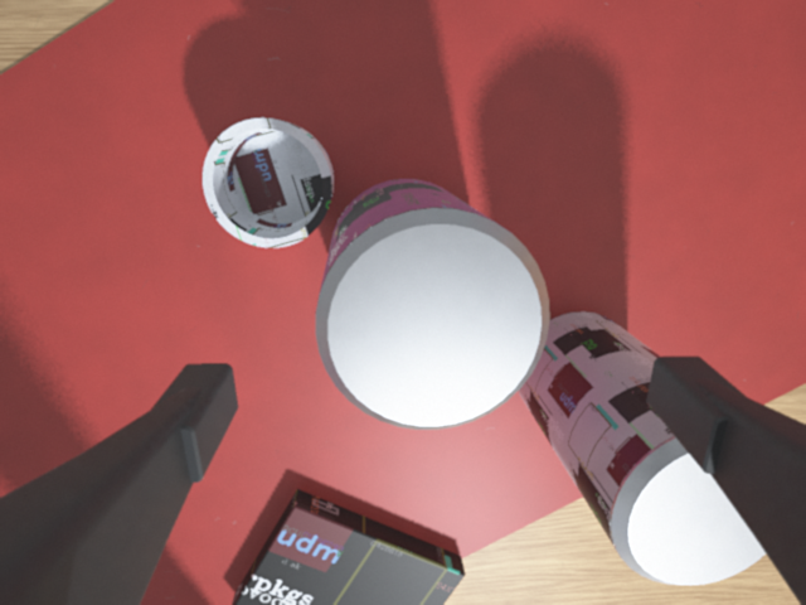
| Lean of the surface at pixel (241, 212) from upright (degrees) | 2 |
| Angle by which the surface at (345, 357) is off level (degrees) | 0 |
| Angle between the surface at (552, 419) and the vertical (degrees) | 0 |
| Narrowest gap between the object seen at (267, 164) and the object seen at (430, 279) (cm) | 0.7 |
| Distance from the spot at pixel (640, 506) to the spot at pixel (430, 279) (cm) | 10.4 |
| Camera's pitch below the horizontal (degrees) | 71 |
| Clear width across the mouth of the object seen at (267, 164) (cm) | 4.4 |
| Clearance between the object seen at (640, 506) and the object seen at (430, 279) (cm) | 4.4 |
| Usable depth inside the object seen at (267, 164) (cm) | 3.3 |
